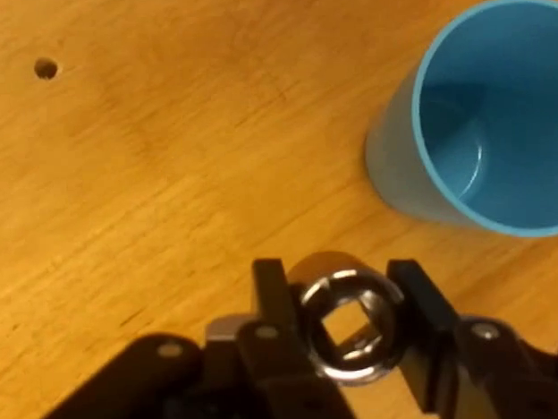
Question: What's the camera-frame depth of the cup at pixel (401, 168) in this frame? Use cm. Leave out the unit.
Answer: 23.6

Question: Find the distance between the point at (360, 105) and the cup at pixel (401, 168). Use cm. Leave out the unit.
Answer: 6.9

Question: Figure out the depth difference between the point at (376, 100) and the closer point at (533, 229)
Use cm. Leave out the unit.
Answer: 8.4

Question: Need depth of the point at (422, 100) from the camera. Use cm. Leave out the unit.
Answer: 29.6

